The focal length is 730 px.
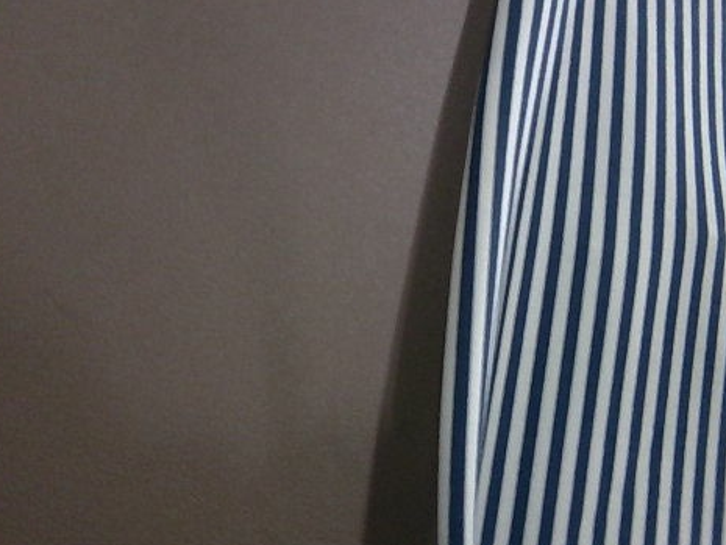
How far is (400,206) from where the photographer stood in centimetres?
17.1

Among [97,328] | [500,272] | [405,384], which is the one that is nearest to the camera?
[97,328]

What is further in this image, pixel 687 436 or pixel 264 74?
pixel 687 436

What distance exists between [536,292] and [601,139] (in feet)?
0.16

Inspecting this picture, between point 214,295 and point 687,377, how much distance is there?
0.14m

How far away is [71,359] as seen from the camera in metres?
0.14

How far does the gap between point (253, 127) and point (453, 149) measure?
0.162 feet

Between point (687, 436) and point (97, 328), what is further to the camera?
point (687, 436)

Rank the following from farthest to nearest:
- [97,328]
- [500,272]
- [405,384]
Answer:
1. [500,272]
2. [405,384]
3. [97,328]

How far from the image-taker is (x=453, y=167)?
17.7cm

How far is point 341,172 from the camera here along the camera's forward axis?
6.57 inches

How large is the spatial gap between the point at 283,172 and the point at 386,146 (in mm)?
26

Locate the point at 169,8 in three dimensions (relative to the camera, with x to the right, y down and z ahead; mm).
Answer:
(-42, -57, 159)

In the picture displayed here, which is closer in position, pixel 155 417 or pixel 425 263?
pixel 155 417

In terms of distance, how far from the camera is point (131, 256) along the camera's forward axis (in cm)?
14.8

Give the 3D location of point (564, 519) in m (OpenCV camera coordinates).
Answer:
(0.053, 0.065, 0.189)

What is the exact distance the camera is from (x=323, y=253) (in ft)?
0.53

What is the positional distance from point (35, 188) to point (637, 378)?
0.16 meters

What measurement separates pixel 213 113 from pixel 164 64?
0.01 m

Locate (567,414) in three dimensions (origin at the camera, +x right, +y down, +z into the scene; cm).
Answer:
(5.5, 3.8, 19.3)

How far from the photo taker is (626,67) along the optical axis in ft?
0.69

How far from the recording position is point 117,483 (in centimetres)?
14.1

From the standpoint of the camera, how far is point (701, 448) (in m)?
0.21
